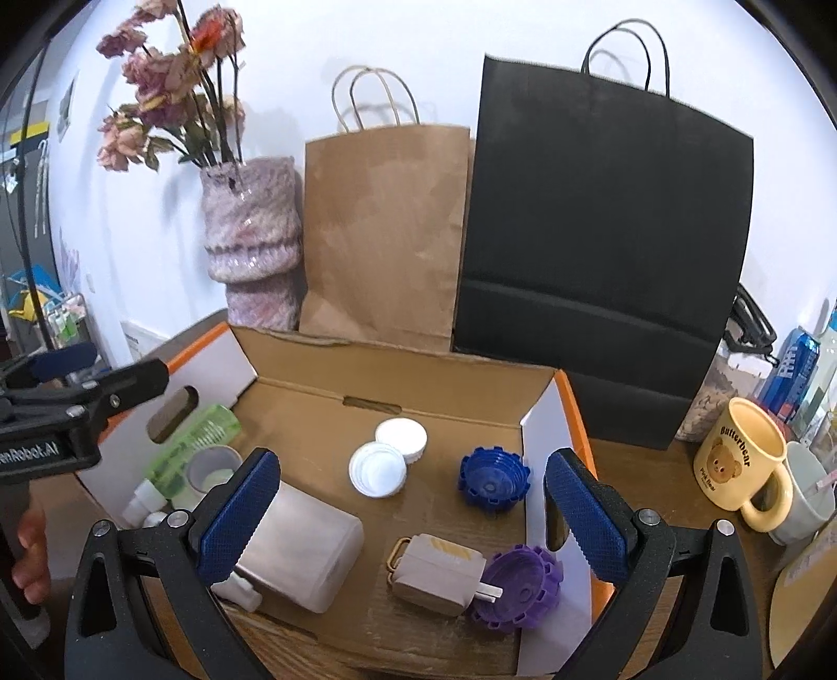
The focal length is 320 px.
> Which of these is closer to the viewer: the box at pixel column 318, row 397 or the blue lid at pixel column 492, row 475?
Looks like the blue lid.
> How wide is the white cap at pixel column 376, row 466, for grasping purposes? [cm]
About 4.1 centimeters, judging by the image.
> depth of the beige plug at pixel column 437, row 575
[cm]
It's 13.1 centimeters away.
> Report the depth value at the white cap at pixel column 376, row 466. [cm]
It's about 22.2 centimeters away.
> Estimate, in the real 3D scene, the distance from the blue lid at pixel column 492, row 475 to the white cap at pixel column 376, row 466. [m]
Approximately 0.084 meters.
